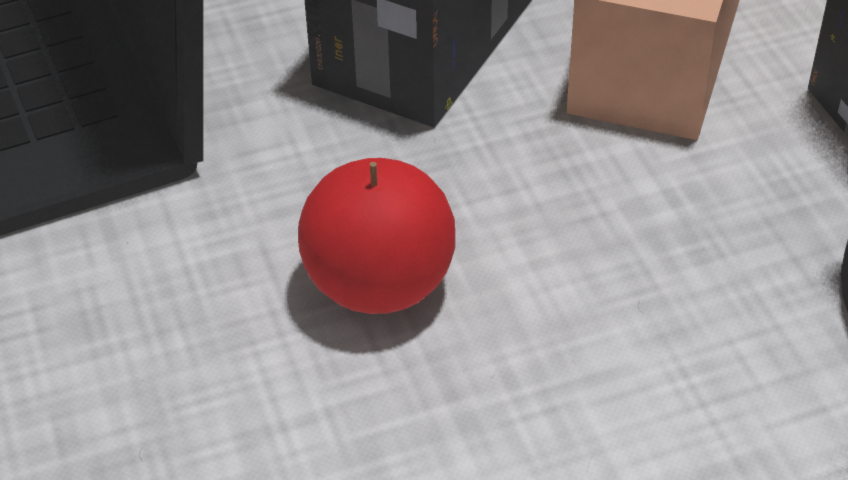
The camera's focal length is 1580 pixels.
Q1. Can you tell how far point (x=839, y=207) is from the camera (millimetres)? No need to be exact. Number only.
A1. 641

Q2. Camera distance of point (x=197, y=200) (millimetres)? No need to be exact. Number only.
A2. 650

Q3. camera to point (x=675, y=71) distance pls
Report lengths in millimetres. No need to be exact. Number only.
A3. 646

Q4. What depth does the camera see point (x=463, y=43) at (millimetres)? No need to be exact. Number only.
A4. 672

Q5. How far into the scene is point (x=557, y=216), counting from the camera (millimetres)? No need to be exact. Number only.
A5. 640

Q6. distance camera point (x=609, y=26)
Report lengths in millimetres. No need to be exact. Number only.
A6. 640

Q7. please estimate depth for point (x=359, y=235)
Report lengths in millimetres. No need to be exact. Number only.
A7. 568

